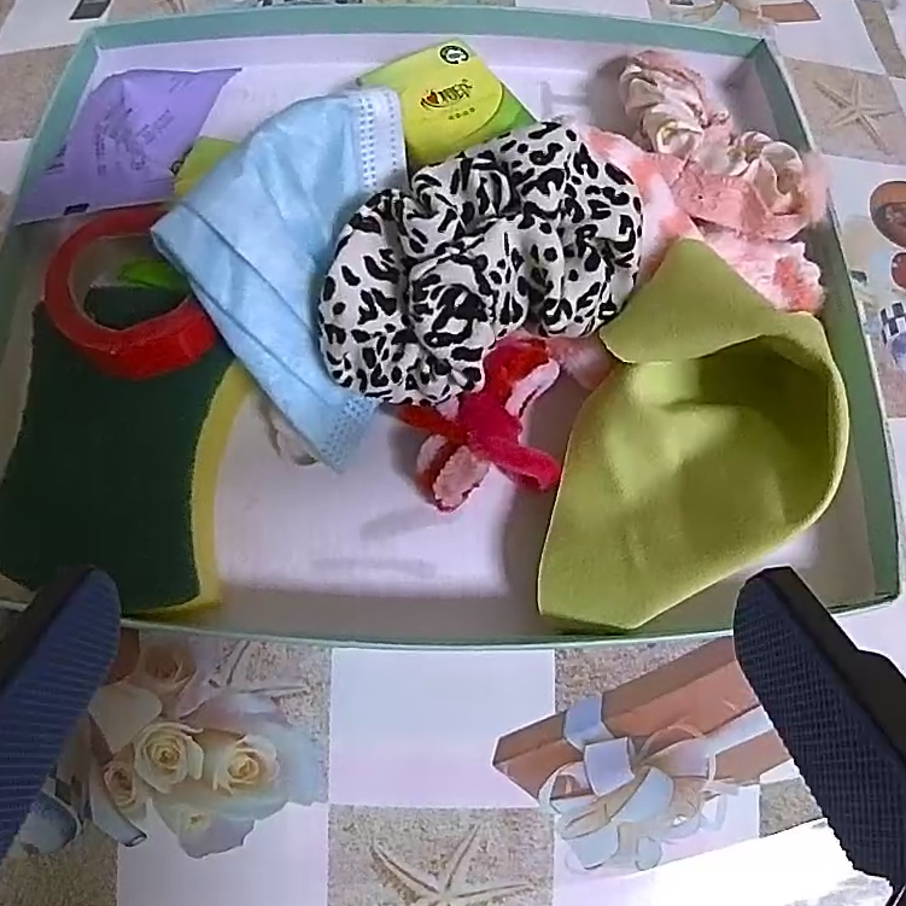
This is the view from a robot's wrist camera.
Of the pink scrunchie at (719, 177) and the black-and-white spotted scrunchie at (478, 259), the one with the larger depth is the pink scrunchie.
Of the shallow teal-rimmed tray and the dark green sponge, the one with the larger depth is the shallow teal-rimmed tray.
From the image, the width of the black-and-white spotted scrunchie at (478, 259) is estimated at 5.1 cm.
The distance from the small red bow at (478, 443) to the lime green cloth at (696, 453) is 6.1 cm.
The straight-line distance between the light blue face mask at (275, 250) and the dark green sponge at (99, 453) is 7.8 cm.
